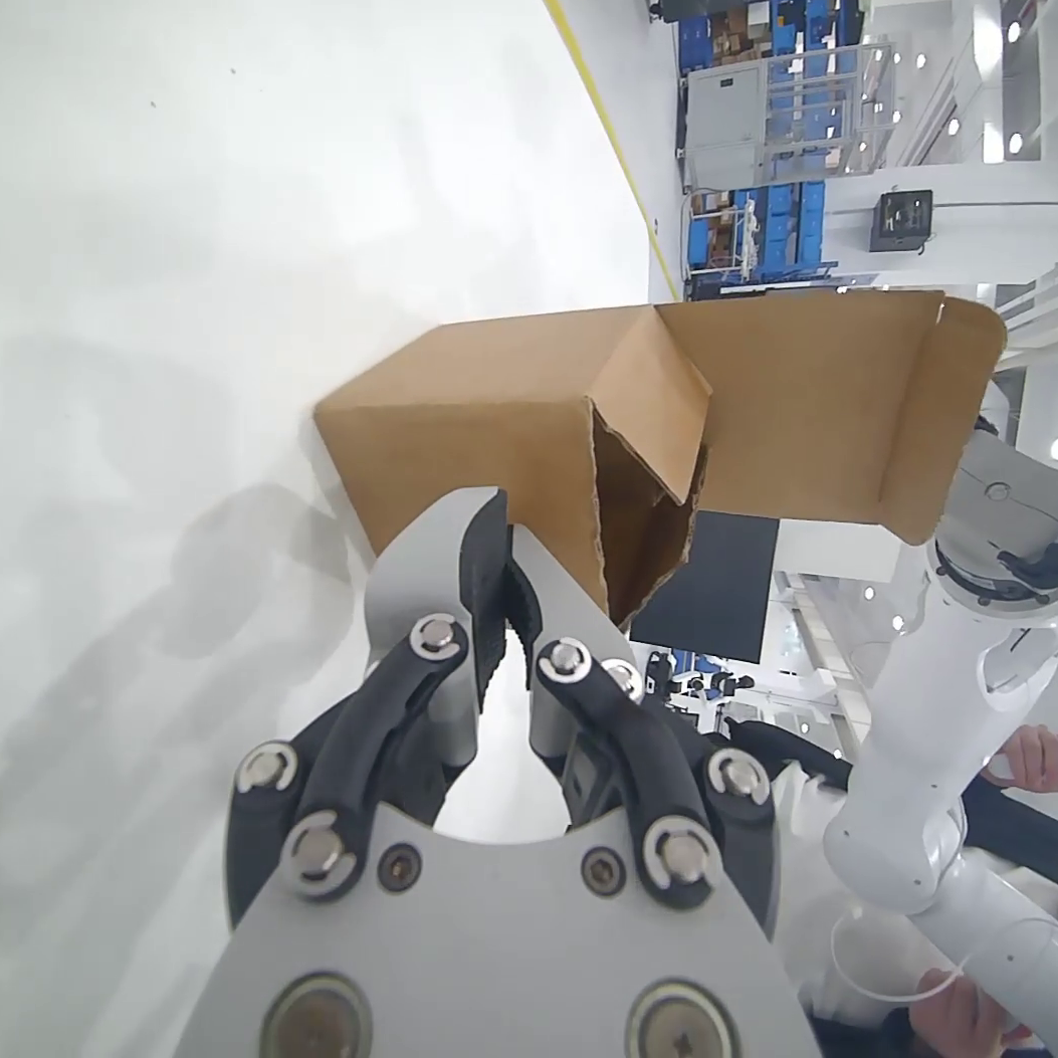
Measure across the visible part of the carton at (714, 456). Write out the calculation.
True size ≈ 18.9 cm
Edges: (347, 491), (970, 432)
Size in the image = √((970 − 347)² + (491 − 432)²) = 626 px
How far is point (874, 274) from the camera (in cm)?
614.5
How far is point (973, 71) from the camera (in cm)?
471.6
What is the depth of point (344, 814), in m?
0.06
